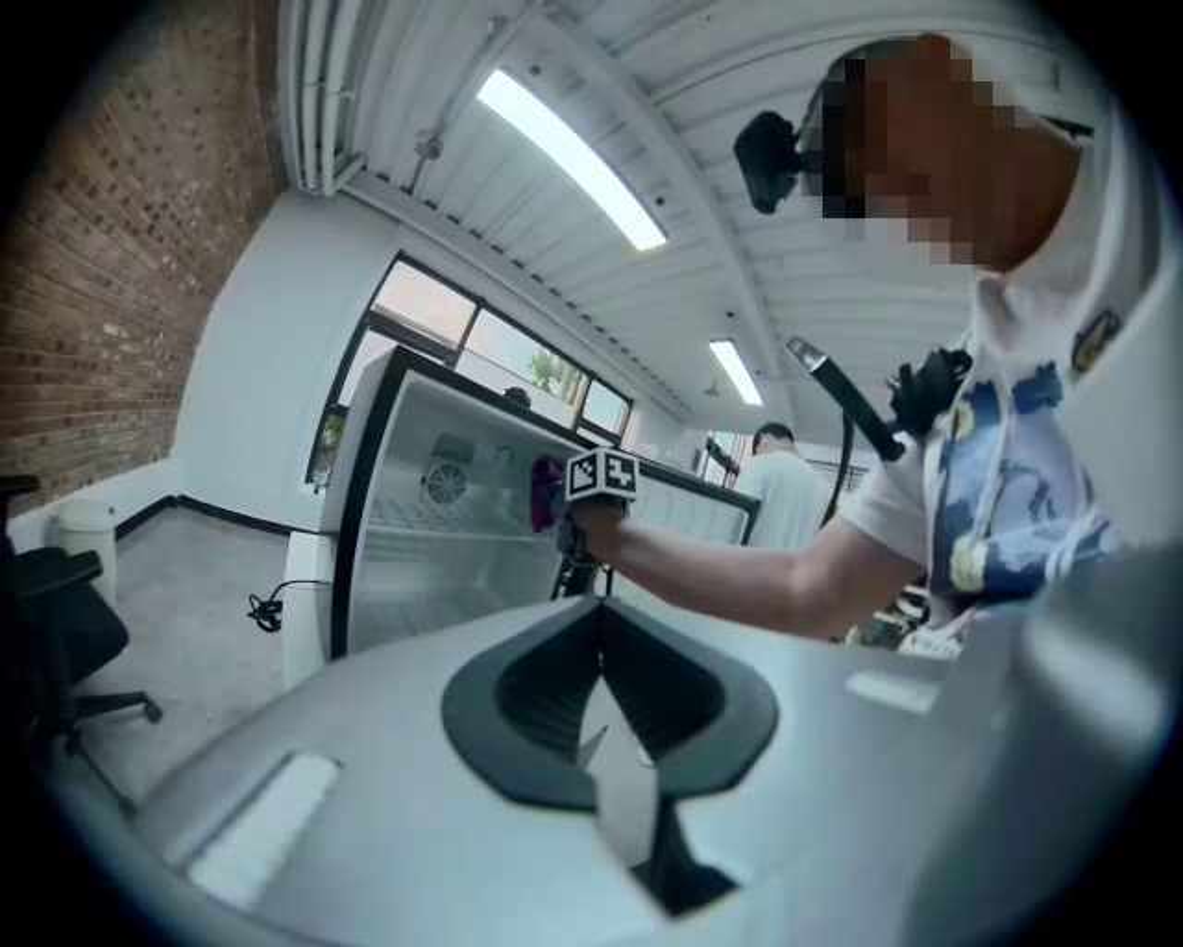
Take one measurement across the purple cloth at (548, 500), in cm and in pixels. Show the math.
Actual span ≈ 12.5 cm
Edge pixels: (548, 455), (548, 528)
Apparent span = 528 − 455 = 73 px
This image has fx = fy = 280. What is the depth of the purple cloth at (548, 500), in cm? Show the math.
Depth = focal length × actual span / apparent span = 280 × 12.5 / 73 = 47.9 cm
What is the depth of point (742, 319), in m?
2.02
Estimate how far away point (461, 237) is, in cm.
180.9
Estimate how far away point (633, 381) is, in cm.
363.3
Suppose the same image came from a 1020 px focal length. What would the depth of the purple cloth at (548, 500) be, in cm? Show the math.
Depth = focal length × actual span / apparent span = 1020 × 12.5 / 73 = 174.7 cm
